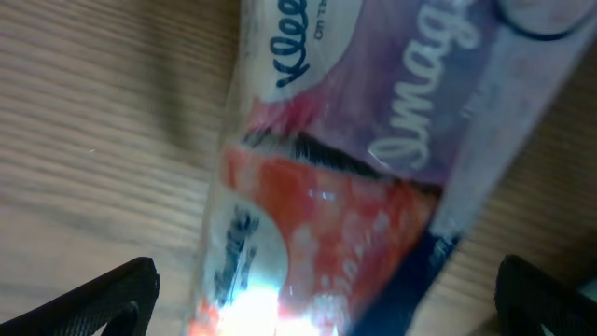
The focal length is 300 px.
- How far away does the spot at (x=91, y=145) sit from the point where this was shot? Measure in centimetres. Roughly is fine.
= 13
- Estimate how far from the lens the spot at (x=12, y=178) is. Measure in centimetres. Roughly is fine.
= 14
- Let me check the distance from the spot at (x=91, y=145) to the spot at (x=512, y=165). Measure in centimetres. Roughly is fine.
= 18
